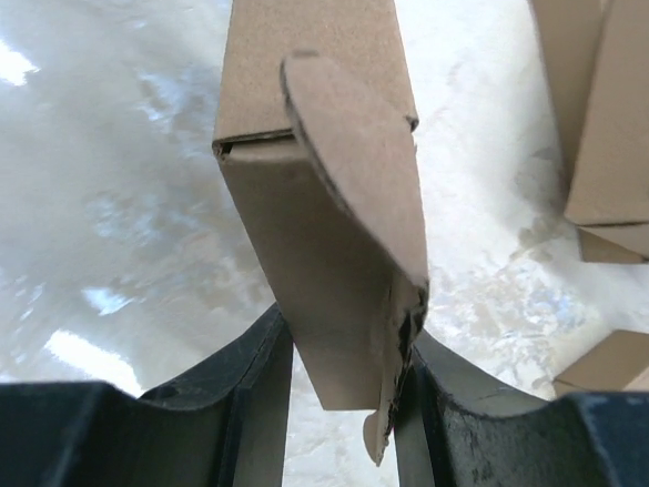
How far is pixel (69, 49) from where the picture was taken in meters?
0.27 m
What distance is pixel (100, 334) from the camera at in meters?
0.27 m
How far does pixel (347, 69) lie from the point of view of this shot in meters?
0.07 m
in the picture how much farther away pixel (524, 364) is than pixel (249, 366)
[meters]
0.30 m
